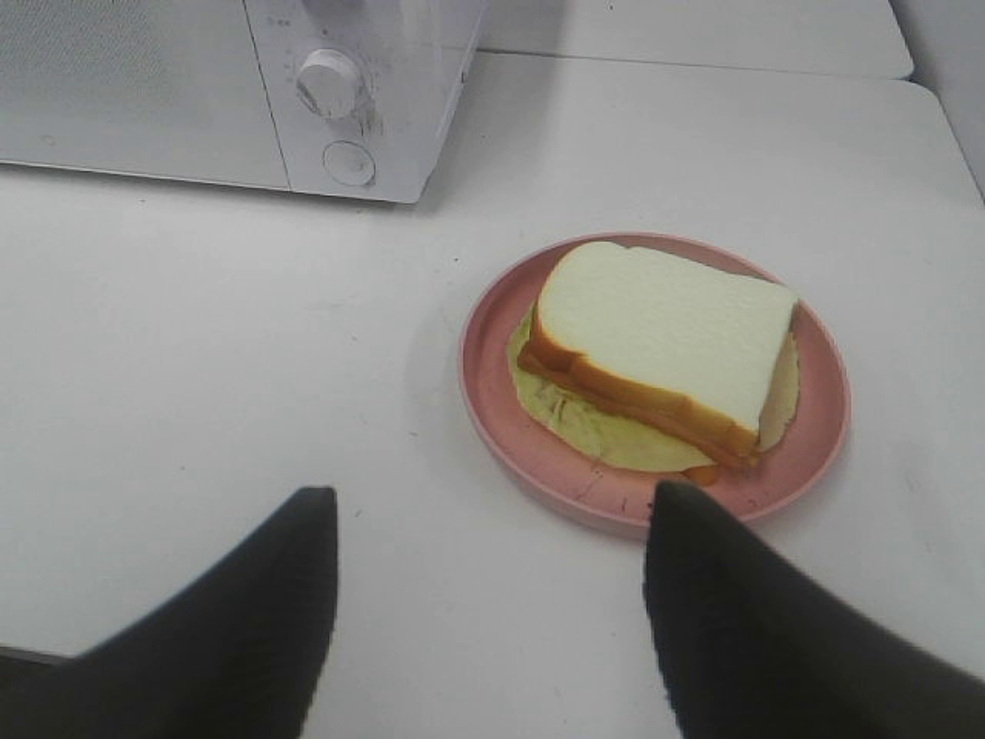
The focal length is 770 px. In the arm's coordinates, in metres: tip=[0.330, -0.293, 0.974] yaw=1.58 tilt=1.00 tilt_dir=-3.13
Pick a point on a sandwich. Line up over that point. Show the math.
Sandwich: at (662, 348)
Where the gripper would land: below the image
Error right in the image: about 0.093 m
Error up in the image: about 0.185 m
Image right, in the arm's axes = (cos(yaw), sin(yaw)) = (cos(1.58), sin(1.58)) = (-0.009, 1.000)
Image up, in the arm's axes = (-sin(yaw), cos(yaw)) = (-1.000, -0.009)
Move = error right * image right + error up * image up = 0.093 * (-0.009, 1.000) + 0.185 * (-1.000, -0.009) = (-0.186, 0.091) m
New position = tip + move = (0.330, -0.293) + (-0.186, 0.091) = (0.144, -0.202) m
Length of the move = sqrt((-0.186)^2 + 0.091^2) = 0.207 m
Lined up to begin with (within 0.02 m)? 0.207 >= 0.02, so no
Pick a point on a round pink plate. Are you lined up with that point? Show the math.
Round pink plate: at (493, 404)
Where the gripper would land: below the image
Error right in the image: about 0.006 m
Error up in the image: about 0.175 m
Image right, in the arm's axes = (cos(yaw), sin(yaw)) = (cos(1.58), sin(1.58)) = (-0.009, 1.000)
Image up, in the arm's axes = (-sin(yaw), cos(yaw)) = (-1.000, -0.009)
Move = error right * image right + error up * image up = 0.006 * (-0.009, 1.000) + 0.175 * (-1.000, -0.009) = (-0.175, 0.004) m
New position = tip + move = (0.330, -0.293) + (-0.175, 0.004) = (0.155, -0.289) m
Length of the move = sqrt((-0.175)^2 + 0.004^2) = 0.175 m
Lined up (within 0.02 m)? 0.175 >= 0.02, so no
